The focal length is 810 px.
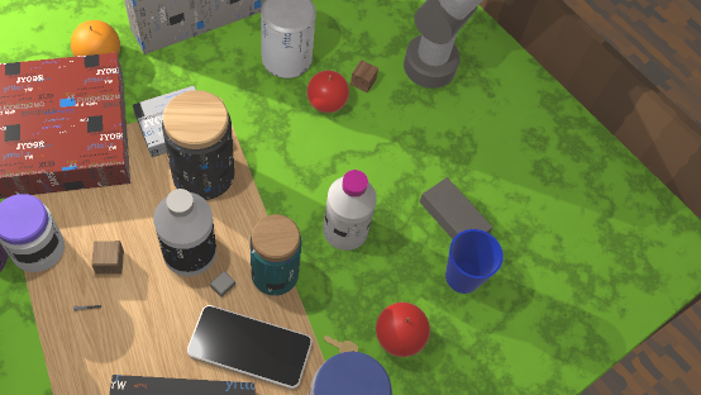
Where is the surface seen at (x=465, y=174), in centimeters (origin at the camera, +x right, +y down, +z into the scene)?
(15.8, -3.2, 113.7)

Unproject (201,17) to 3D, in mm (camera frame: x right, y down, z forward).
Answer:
(-216, -262, 1175)

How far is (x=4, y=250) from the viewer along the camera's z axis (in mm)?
999

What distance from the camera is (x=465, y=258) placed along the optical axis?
3.493ft

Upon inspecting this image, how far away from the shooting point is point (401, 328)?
96.1cm

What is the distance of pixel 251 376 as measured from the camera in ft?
3.198

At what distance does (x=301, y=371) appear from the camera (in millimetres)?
978

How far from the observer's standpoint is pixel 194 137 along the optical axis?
956 millimetres

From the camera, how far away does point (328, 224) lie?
1031 millimetres

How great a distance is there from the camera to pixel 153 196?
1.075 m

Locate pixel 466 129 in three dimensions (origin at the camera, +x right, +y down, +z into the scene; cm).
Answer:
(16.5, -9.7, 117.1)

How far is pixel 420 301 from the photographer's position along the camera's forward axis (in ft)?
3.421
